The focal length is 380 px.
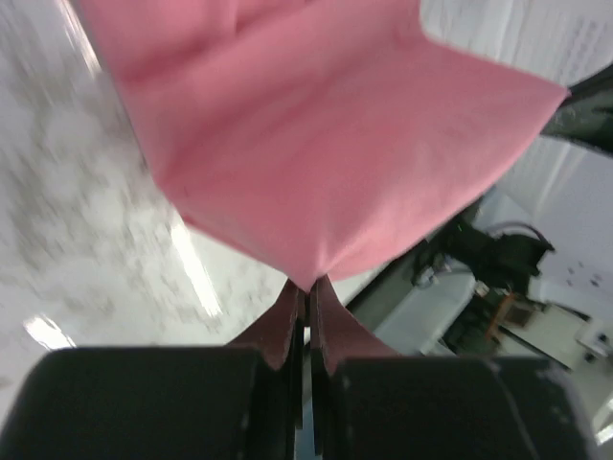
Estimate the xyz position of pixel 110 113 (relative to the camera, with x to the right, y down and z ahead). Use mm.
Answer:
(-86, -51, 160)

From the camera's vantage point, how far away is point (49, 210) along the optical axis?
0.160 metres

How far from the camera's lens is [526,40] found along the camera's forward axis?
453 millimetres

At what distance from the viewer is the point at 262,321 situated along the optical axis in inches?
3.72

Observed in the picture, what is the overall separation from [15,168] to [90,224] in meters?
0.040

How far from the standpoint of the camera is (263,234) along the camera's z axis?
14.6 cm

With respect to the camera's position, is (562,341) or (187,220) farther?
(562,341)

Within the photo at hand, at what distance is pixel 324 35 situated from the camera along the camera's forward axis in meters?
0.215

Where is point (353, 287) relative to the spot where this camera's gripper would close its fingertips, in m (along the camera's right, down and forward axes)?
(0.052, 0.049, 0.304)

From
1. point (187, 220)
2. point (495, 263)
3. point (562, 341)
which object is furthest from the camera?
point (562, 341)

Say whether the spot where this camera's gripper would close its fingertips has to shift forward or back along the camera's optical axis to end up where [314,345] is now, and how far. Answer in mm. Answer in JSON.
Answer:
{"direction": "back", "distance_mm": 70}

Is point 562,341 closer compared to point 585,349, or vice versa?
point 585,349

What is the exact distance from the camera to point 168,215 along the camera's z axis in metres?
0.206

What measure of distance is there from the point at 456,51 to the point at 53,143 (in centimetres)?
23.5

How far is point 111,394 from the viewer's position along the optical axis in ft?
0.103

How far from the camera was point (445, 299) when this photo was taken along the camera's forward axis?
2.942 feet

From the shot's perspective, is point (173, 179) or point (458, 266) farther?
point (458, 266)

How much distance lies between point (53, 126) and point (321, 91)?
0.137 meters

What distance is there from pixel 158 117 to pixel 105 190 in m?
0.042

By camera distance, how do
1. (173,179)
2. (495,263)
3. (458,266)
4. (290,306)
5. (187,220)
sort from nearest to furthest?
(290,306), (173,179), (187,220), (495,263), (458,266)

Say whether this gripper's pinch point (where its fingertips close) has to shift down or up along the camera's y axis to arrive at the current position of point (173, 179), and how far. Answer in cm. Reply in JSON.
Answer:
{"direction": "up", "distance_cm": 4.4}

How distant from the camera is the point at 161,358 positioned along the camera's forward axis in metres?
0.034

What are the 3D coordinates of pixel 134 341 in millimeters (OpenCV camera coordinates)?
(-111, 69, 233)

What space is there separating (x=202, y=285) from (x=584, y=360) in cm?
111.3

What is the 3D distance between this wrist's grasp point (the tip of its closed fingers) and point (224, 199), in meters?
0.052

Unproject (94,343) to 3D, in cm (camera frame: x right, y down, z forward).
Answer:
(-12.3, 6.3, 21.0)

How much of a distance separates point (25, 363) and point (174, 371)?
0.208 m
